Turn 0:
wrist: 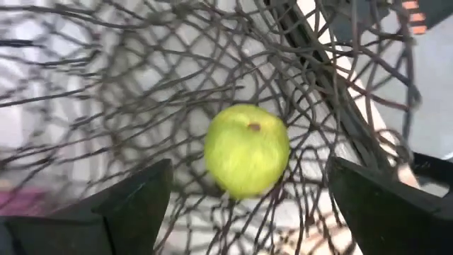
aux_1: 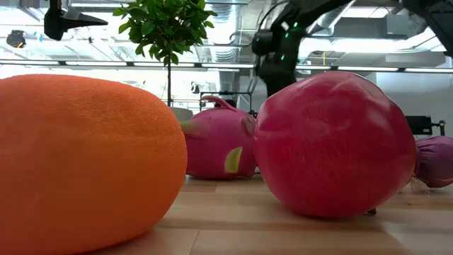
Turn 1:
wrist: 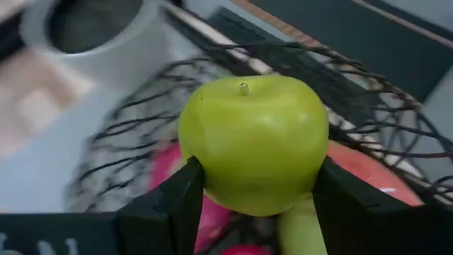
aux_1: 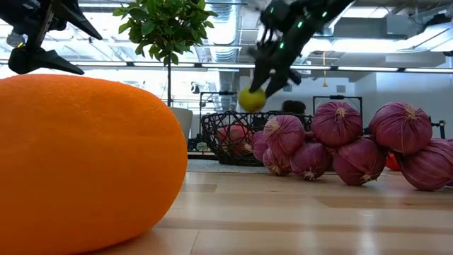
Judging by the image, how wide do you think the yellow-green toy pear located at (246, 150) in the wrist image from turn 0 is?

76 mm

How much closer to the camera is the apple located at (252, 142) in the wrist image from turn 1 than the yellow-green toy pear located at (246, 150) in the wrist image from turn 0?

100 mm

